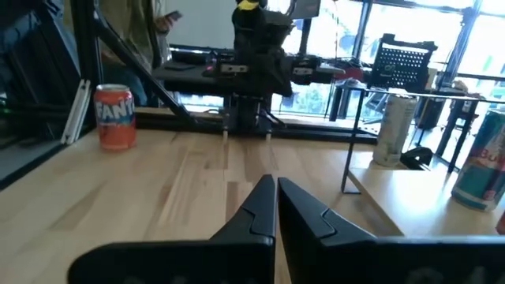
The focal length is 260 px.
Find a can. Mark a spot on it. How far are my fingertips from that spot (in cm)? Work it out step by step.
Where the fingertips would meet: pixel (282, 186), depth ≈ 10.9 cm
Can: pixel (114, 106), depth ≈ 45.9 cm
Forward = object depth - fingertip depth = 45.9 - 10.9 = 35.0 cm
Right of the fingertips ≈ -26.7 cm
Down from the fingertips ≈ -8.5 cm
Total distance = √(forward² + right² + down²) = √(35.0² + (-26.7)² + (-8.5)²) = 44.8 cm
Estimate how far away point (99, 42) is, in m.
0.569
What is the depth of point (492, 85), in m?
3.682
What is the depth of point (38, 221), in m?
0.313
